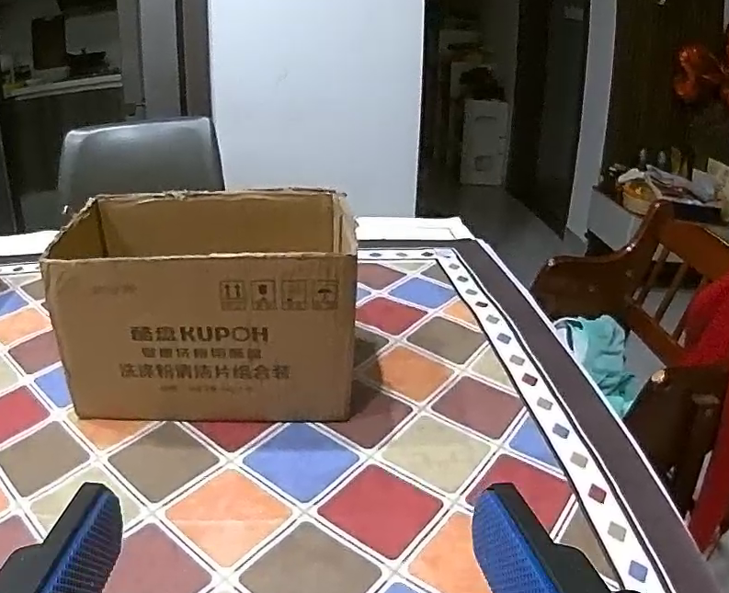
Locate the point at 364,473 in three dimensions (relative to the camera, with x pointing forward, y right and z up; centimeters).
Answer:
(40.5, 0.2, -13.0)

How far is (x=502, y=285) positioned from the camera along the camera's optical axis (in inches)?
27.68

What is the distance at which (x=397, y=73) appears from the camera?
152.9 cm

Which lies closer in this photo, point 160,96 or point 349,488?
point 349,488

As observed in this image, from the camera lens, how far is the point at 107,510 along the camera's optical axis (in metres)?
0.10

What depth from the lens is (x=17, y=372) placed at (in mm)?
484

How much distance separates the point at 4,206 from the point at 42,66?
93.49 inches

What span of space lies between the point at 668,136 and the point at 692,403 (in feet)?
7.58

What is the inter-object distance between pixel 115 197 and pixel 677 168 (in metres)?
2.68

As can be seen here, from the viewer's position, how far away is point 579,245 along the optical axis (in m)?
2.77

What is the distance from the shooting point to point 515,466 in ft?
1.37

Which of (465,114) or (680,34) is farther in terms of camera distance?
(465,114)

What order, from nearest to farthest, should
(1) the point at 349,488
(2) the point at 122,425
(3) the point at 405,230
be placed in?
1. (1) the point at 349,488
2. (2) the point at 122,425
3. (3) the point at 405,230

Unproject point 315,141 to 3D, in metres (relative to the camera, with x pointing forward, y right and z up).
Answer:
(1.588, -0.133, 0.447)

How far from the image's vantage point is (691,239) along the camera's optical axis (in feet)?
2.62

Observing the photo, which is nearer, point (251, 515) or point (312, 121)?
point (251, 515)

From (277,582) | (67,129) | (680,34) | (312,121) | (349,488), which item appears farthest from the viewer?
(67,129)

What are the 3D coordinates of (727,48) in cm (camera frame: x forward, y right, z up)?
(220.8, 184.1, 124.7)

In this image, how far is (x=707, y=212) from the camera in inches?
89.63

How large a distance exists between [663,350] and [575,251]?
2.09 metres

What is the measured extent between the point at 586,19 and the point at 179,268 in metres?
2.92

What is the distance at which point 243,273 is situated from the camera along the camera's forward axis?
38.1 centimetres

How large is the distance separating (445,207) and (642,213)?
135.0 cm
